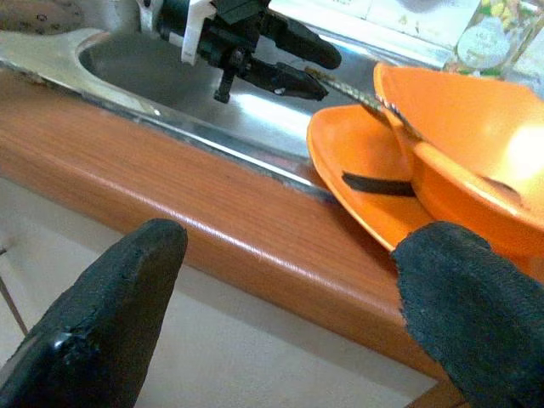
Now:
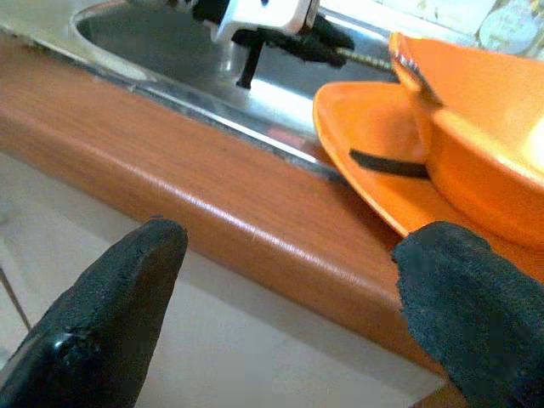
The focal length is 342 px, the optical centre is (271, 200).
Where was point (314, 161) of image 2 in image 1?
[310, 184]
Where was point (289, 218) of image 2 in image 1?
[290, 240]
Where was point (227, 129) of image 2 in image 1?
[229, 157]
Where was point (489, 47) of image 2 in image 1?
[466, 61]
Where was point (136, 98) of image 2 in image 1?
[142, 129]
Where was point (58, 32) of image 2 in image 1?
[64, 68]
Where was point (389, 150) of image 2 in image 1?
[378, 170]
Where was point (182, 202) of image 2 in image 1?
[193, 230]
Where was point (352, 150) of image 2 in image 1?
[344, 174]
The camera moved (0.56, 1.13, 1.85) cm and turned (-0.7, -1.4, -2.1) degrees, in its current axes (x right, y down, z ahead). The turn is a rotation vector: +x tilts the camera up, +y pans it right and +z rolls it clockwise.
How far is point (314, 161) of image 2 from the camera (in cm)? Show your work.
Match in image 1: (310, 184)
Lens distortion: small
Corrected for the turn = (310, 184) rotated by (0.7, 1.4, 2.1) degrees = (319, 181)
Disparity in y = 181 - 161 = 20 px
Pixels from centre = 181 - 200 = -19 px
Depth = (focal length * move down - pixels from centre * move ahead) / disparity = (342 * 1.13 - (-19) * 1.85) / 20 = (386.46 - (-35.15)) / 20 = 421.61 / 20 = 21.1 cm
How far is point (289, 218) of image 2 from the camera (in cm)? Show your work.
Match in image 1: (290, 240)
Lens distortion: small
Corrected for the turn = (290, 240) rotated by (0.7, 1.4, 2.1) degrees = (297, 237)
Disparity in y = 237 - 218 = 19 px
Pixels from centre = 237 - 200 = 37 px
Depth = (focal length * move down - pixels from centre * move ahead) / disparity = (342 * 1.13 - 37 * 1.85) / 19 = (386.46 - 68.45) / 19 = 318.01 / 19 = 16.7 cm
